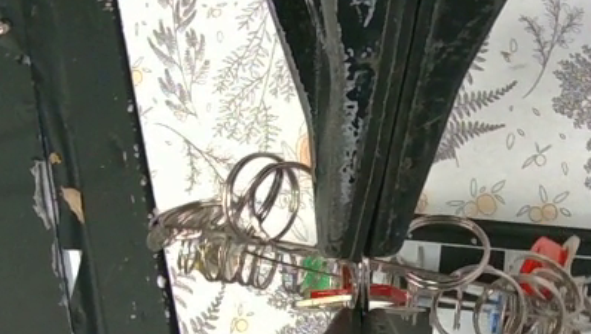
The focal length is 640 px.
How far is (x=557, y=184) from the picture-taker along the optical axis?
36.4 cm

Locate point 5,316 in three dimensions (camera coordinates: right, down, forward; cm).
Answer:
(-17.9, 9.4, 41.0)

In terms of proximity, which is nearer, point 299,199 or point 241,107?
point 299,199

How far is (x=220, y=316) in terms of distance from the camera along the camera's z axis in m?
0.39

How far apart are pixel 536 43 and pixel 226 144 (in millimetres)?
200

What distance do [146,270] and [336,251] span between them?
0.30 m

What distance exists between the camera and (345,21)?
10.1 centimetres

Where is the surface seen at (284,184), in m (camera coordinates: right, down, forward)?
(-0.006, 0.012, 0.397)

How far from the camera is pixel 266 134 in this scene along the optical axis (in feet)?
1.34

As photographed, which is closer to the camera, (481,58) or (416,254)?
(416,254)

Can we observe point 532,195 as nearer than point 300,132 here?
Yes

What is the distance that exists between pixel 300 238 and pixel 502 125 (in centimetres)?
13.9

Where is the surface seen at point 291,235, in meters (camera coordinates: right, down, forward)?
(-0.002, 0.042, 0.388)

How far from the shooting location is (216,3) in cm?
43.6

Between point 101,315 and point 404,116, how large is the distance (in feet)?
1.11

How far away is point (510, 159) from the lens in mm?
373

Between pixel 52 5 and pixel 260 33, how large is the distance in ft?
0.47

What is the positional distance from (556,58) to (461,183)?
9.6cm

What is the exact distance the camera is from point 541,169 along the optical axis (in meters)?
0.37

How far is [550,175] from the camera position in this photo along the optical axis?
366 mm

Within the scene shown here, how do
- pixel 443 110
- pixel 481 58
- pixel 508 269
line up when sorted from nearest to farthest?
pixel 443 110, pixel 508 269, pixel 481 58

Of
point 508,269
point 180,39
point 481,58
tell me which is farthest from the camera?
point 180,39

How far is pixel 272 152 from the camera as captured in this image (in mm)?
403
